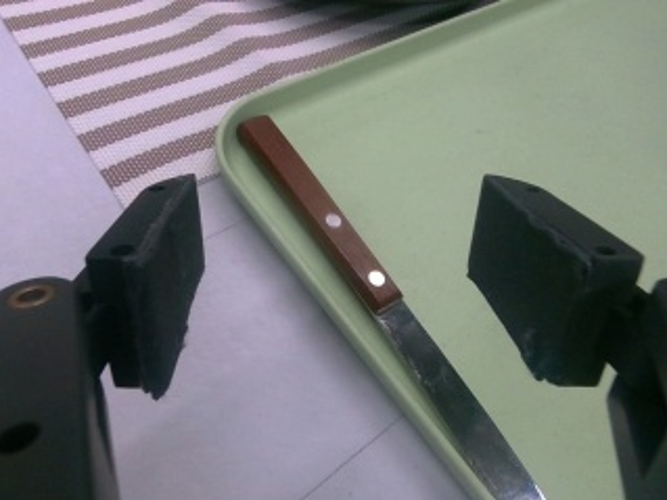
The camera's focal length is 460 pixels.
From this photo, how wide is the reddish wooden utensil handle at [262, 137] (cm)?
Approximately 1.5 cm.
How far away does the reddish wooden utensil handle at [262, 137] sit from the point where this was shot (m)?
The camera is 0.192 m from the reddish wooden utensil handle at [262, 137].
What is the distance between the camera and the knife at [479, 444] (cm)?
14.5 cm from the camera.
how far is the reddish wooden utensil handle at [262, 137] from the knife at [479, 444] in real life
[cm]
Somewhere around 14.1 cm.
